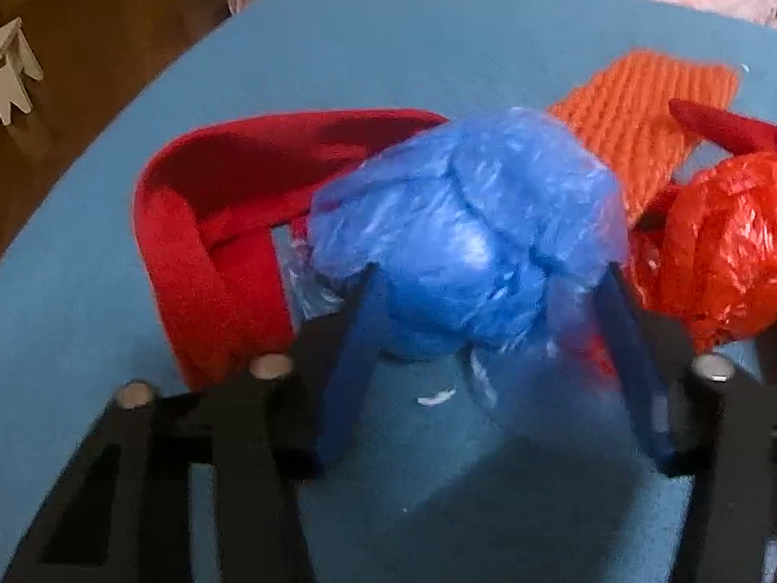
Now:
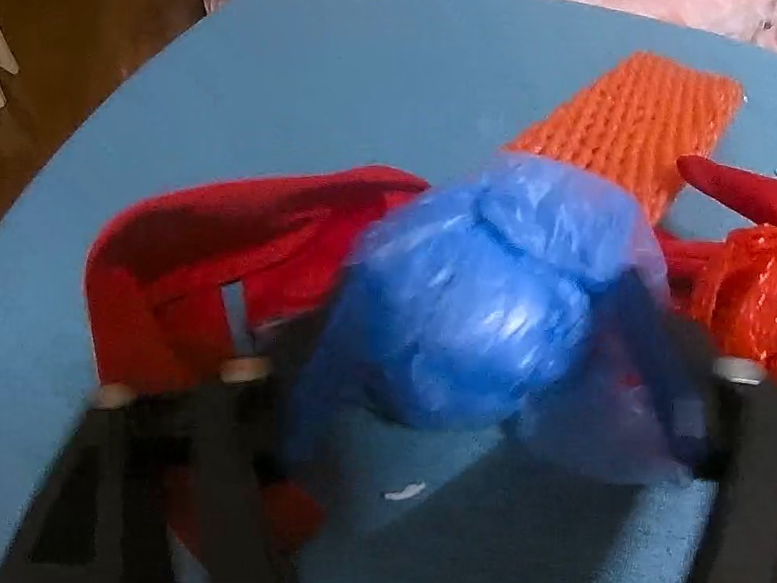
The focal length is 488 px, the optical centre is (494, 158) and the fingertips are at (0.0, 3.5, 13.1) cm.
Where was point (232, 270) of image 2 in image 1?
[280, 210]
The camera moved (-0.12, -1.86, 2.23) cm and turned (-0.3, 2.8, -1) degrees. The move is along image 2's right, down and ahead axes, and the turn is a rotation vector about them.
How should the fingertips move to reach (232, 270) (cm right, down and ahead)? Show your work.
Same point in image 1: (280, 210)
Lens distortion: too large to triangulate
Depth: about 13.8 cm
Right of the camera: about -8.4 cm
Down from the camera: about 3.6 cm
From the fingertips = (right, down, depth) - fingertips = (-8.4, 3.6, 13.8) - (0.0, 3.5, 13.1) = (-8.4, 0.1, 0.7) cm
Is that point where the fingertips would close? no
